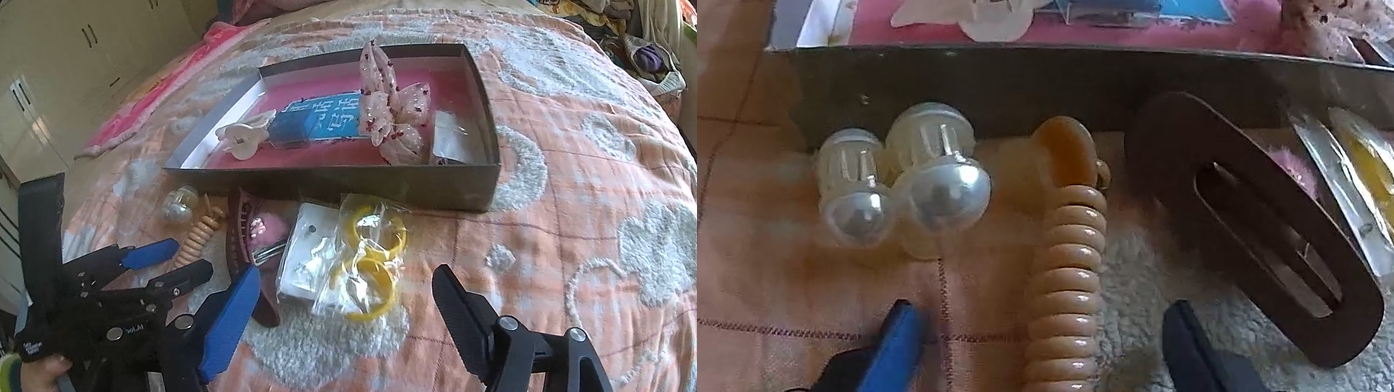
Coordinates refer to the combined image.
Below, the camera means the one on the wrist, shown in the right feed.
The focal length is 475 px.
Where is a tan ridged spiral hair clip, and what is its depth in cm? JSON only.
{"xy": [1065, 276], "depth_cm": 11.4}
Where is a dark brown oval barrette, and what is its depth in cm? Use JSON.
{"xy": [1262, 228], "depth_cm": 12.3}
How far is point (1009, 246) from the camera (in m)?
0.131
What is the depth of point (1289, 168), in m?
0.135
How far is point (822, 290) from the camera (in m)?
0.115
